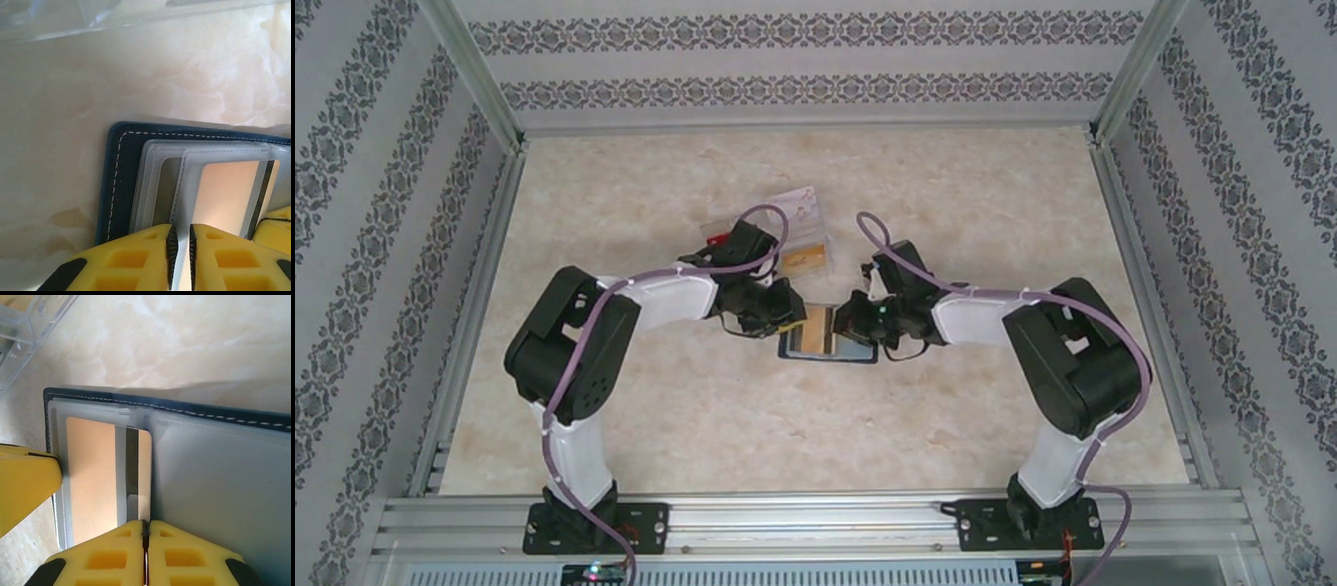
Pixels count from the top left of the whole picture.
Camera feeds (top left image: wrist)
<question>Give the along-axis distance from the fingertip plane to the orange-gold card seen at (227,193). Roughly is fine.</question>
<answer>about 2 cm</answer>
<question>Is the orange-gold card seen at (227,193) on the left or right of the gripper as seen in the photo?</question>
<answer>right</answer>
